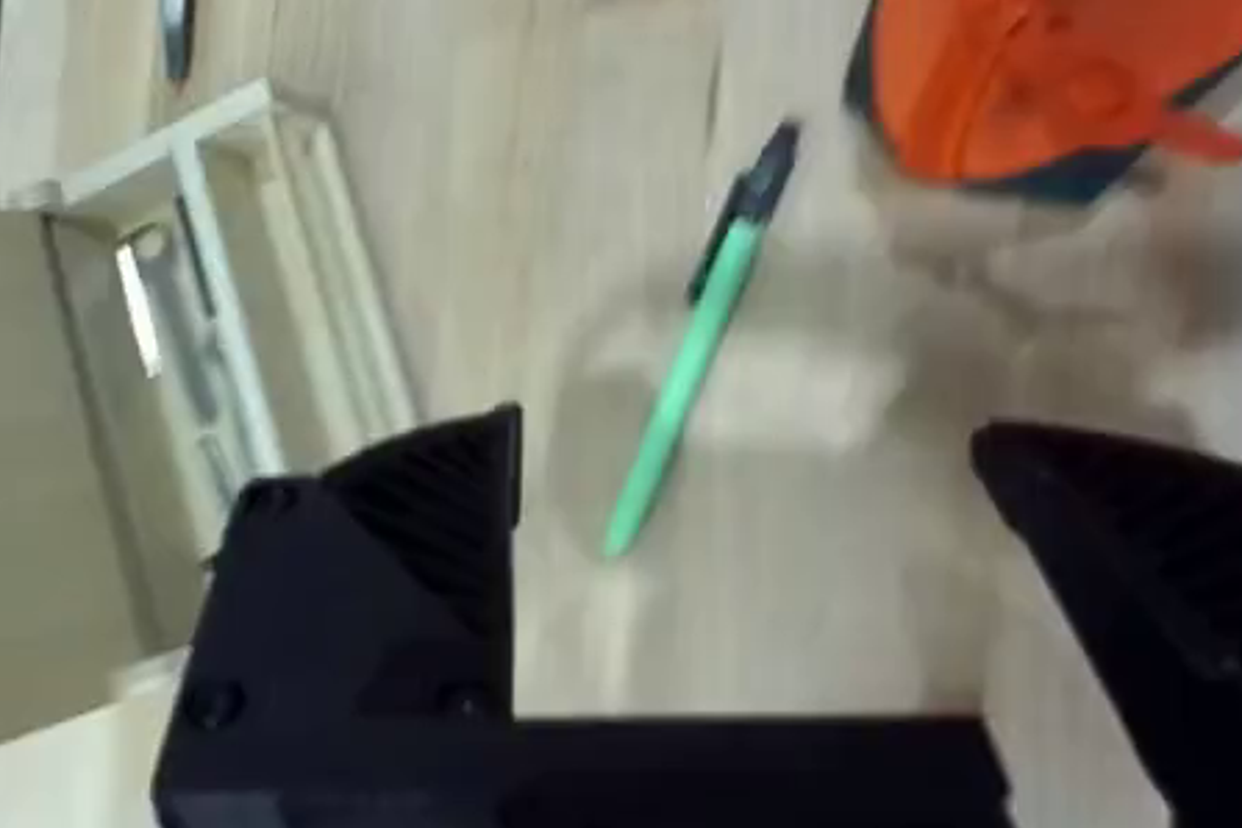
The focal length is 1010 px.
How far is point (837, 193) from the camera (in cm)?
30.9
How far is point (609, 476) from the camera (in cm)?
33.3
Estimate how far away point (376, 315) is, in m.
0.36
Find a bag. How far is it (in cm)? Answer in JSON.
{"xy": [1057, 9], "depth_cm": 21.5}
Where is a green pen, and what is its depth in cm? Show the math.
Position in the image: (693, 348)
Endpoints: (606, 556), (787, 120)
Size in the image = sqrt((787 - 606)^2 + (556 - 120)^2) = 472 px
Real size ≈ 14.9 cm
Distance = focal length * real size / size in the image = 1010 * 14.9 / 472 = 31.9 cm
